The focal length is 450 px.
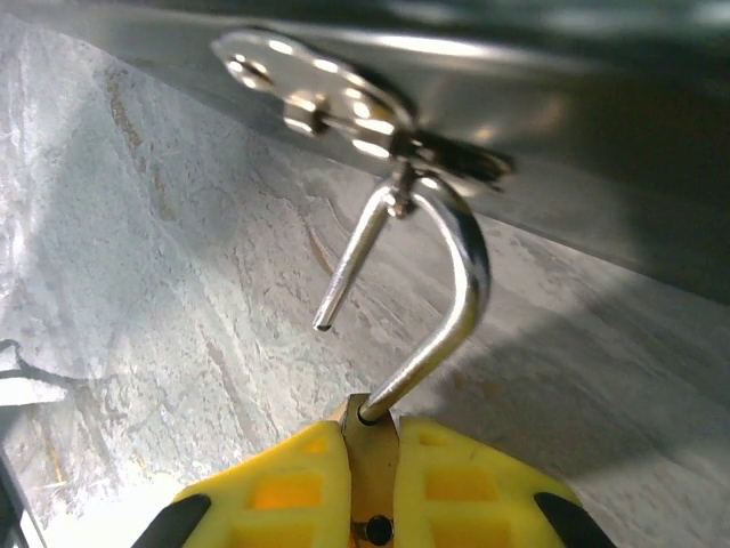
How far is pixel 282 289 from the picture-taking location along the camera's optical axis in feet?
0.476

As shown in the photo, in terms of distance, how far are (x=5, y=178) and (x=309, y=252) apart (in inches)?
11.87

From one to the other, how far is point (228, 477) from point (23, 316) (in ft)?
0.867

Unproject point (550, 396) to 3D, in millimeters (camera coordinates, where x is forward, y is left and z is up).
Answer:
(96, -40, -26)

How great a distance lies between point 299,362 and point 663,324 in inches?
3.74

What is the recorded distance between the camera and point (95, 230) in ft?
0.740

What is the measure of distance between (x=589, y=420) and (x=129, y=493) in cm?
17.5

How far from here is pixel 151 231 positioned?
0.195m

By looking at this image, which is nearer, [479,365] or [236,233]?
[479,365]

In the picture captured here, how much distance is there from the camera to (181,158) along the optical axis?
19.0 centimetres

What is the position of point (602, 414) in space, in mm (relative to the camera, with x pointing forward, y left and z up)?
(90, -48, -29)

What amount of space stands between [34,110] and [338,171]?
11.06 inches

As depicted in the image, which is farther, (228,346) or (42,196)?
(42,196)

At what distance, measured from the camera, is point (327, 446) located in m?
0.079

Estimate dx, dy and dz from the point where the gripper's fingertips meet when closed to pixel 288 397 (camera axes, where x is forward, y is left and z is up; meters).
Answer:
(0.044, 0.025, -0.003)

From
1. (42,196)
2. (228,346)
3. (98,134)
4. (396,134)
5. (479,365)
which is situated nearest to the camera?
(396,134)

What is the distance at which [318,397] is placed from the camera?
13.1 centimetres

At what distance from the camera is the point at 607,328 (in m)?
0.092

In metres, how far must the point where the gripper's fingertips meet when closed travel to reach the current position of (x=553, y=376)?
0.042

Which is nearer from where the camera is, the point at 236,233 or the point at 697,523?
the point at 697,523

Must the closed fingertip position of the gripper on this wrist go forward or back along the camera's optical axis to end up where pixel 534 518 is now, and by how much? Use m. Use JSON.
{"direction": "back", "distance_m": 0.036}

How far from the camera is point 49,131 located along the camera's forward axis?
279 millimetres

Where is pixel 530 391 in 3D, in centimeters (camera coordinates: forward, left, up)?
(9.8, -3.6, -2.6)

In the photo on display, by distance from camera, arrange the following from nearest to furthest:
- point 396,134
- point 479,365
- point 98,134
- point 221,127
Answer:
point 396,134 → point 479,365 → point 221,127 → point 98,134

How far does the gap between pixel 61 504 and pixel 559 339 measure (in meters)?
0.233

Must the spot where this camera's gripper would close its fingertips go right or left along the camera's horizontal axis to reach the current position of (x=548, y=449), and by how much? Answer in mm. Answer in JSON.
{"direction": "right", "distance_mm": 38}

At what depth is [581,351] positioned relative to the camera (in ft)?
0.307
